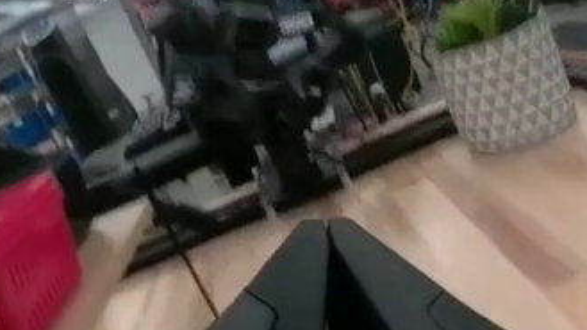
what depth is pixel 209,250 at 29.5in
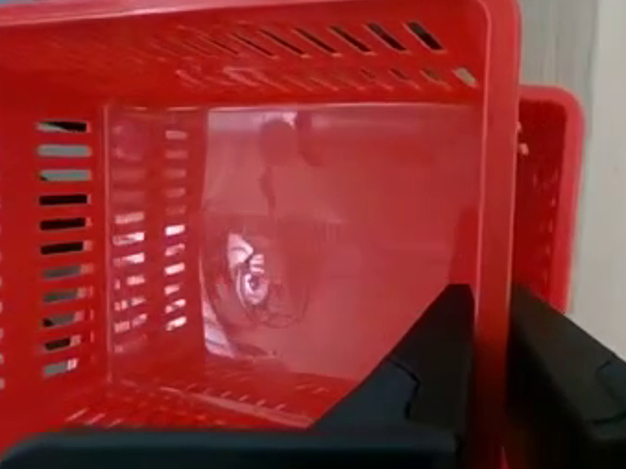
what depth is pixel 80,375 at 8.7in
